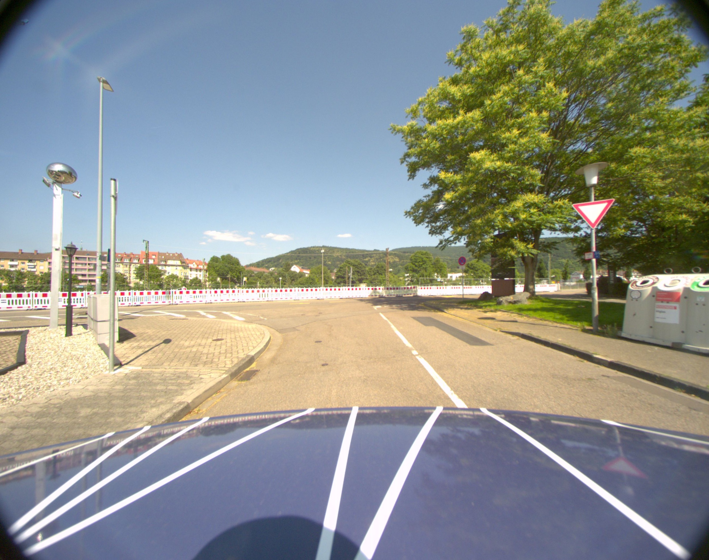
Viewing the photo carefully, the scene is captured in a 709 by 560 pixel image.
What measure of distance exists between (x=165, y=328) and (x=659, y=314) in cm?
1375

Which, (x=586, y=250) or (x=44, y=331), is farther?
(x=586, y=250)

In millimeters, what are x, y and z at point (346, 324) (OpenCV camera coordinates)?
(-376, 1640, 9817)

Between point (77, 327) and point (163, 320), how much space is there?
9.32 feet

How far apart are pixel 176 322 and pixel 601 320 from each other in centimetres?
1624

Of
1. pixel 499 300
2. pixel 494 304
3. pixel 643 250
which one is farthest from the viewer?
pixel 643 250

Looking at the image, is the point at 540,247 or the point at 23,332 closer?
the point at 23,332

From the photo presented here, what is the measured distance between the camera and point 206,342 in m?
6.86

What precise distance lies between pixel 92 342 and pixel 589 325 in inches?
527

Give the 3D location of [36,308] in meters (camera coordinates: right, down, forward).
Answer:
(-18.59, 1.48, 14.49)

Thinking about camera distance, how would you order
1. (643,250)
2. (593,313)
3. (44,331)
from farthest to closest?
1. (643,250)
2. (593,313)
3. (44,331)

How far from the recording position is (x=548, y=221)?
1107 cm

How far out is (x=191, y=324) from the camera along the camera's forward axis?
10305mm

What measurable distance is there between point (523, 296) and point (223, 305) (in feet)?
62.2

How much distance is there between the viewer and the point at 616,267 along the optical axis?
1977 centimetres

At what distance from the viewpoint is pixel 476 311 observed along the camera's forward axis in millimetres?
12795

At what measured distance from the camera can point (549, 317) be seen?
30.2ft

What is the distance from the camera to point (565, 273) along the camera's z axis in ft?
165

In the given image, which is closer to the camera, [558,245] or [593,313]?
[593,313]

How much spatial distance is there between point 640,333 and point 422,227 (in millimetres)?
10387

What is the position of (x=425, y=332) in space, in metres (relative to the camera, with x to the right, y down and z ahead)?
(2.29, 1.65, 8.25)

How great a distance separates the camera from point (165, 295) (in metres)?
17.3

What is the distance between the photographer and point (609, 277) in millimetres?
21377
